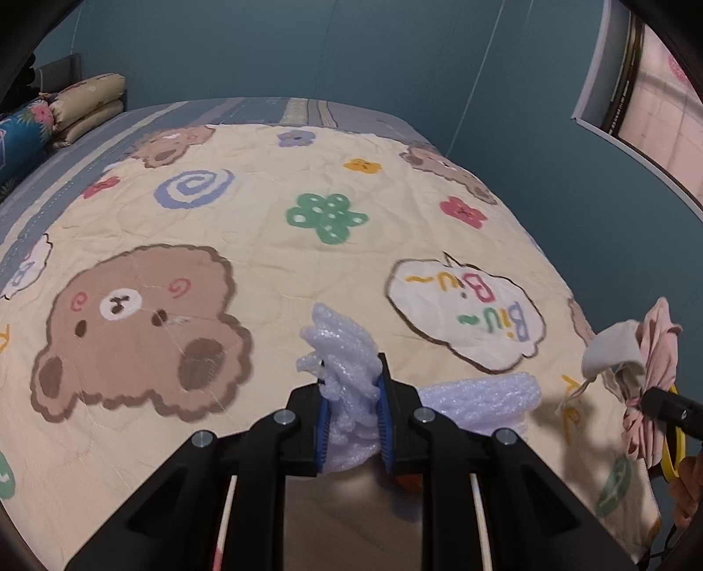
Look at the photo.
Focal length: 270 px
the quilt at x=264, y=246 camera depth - 253 millimetres
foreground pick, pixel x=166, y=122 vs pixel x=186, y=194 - Pixel x=186, y=194
